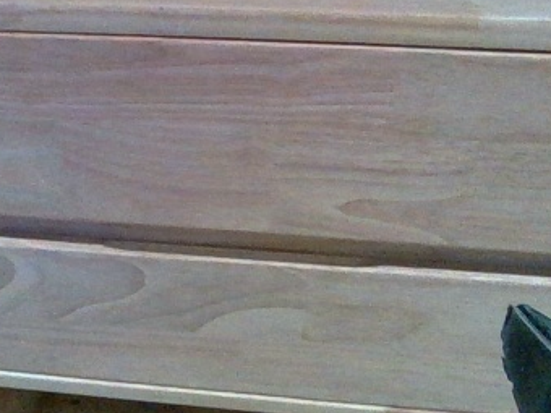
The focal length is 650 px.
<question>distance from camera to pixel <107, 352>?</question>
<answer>49.3 cm</answer>
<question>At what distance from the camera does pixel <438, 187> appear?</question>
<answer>39.9 cm</answer>
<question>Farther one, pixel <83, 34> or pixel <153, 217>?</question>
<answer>Pixel <153, 217></answer>
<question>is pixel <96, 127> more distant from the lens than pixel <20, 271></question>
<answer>No</answer>
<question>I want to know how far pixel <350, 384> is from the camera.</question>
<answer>50.5 cm</answer>
